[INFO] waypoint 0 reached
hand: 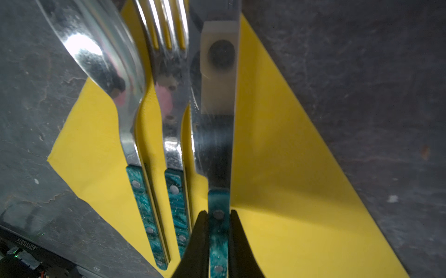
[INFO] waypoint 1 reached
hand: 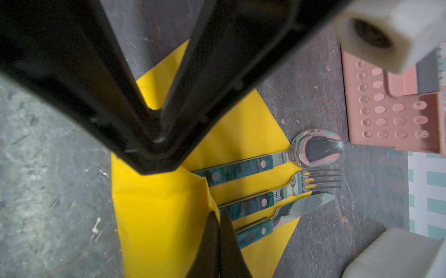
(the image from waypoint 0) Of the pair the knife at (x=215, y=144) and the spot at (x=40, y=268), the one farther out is the spot at (x=40, y=268).
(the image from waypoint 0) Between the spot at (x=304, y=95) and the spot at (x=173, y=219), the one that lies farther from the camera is the spot at (x=173, y=219).
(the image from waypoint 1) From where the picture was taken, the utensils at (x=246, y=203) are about 12.8 centimetres away.
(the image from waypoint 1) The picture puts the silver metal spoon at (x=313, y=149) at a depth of 15.8 centimetres.
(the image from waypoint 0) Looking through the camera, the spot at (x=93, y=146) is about 12.0 centimetres away.
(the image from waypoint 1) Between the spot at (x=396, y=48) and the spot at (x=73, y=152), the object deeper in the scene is the spot at (x=73, y=152).
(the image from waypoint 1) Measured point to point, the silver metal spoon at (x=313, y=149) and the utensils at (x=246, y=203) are 8.8 centimetres apart.
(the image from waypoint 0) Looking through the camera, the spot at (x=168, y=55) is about 7.4 centimetres away.
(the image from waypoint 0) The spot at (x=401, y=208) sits 7.7 centimetres from the camera.
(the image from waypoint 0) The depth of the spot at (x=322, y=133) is 7.4 centimetres.
